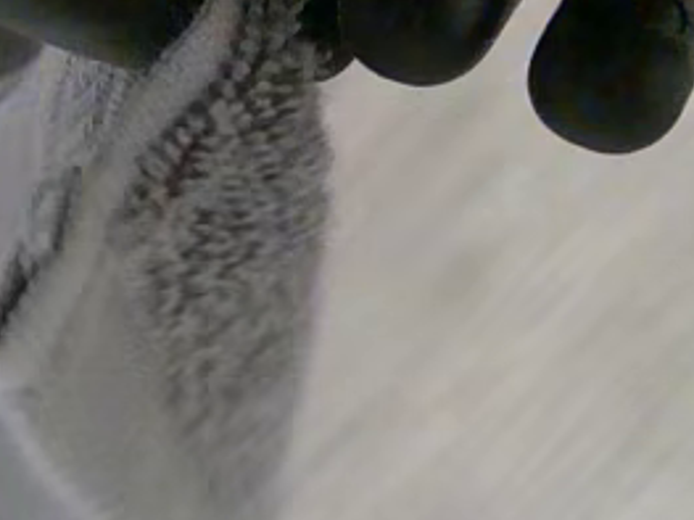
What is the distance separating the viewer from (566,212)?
0.558 meters

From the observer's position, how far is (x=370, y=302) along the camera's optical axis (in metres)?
0.576

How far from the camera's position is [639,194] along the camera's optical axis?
551 mm

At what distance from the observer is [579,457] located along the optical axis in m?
0.554

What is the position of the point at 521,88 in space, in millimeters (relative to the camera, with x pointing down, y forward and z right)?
(-93, 563, 94)

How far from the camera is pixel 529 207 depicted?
1.842 ft

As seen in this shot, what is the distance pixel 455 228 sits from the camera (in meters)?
0.569

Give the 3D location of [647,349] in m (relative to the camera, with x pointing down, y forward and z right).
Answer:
(0.045, 0.548, 0.153)

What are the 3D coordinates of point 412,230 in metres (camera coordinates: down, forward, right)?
(-0.017, 0.573, 0.035)

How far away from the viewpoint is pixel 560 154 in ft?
1.834

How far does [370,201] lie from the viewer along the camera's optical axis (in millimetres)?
577

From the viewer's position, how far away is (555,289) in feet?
1.830

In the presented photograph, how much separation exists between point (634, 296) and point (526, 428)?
0.088 meters
